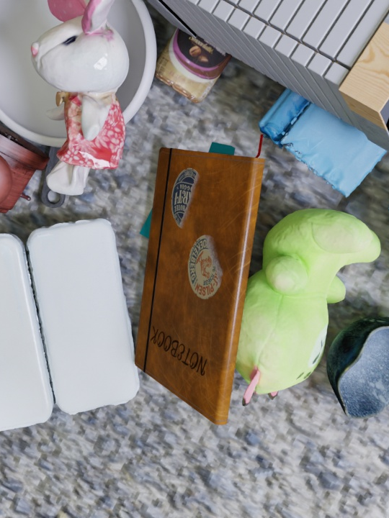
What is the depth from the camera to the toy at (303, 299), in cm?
61.7
